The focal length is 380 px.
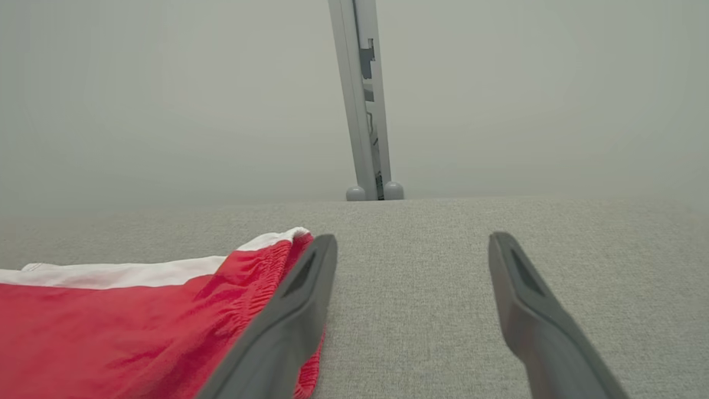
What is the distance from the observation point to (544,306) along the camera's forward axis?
73 millimetres

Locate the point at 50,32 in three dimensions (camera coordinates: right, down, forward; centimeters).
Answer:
(-50.6, -27.9, 69.3)

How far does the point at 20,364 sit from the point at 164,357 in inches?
3.92

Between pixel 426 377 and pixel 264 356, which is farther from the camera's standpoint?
pixel 426 377

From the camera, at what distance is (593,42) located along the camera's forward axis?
56.1 centimetres

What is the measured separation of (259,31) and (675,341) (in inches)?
26.14

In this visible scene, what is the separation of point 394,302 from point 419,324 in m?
0.028

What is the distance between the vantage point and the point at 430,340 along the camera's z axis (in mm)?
242

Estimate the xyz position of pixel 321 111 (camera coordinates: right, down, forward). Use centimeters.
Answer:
(-5.8, -15.6, 69.1)

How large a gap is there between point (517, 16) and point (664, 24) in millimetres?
230

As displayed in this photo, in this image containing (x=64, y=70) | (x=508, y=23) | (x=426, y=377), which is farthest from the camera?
(x=64, y=70)

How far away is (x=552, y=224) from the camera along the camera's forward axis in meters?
0.350

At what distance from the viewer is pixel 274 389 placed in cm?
6.7

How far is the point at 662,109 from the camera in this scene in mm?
586

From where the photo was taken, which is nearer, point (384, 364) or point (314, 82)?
point (384, 364)

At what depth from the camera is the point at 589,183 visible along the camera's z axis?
675mm

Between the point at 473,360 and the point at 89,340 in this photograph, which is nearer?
the point at 473,360

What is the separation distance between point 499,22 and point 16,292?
2.142ft

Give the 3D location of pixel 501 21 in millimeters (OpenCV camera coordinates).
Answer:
(228, -281, 574)

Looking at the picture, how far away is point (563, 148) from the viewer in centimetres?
65.2

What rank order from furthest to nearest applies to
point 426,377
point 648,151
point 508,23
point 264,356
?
point 648,151 > point 508,23 > point 426,377 > point 264,356

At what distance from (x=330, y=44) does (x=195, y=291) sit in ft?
1.575

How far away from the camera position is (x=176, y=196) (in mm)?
823
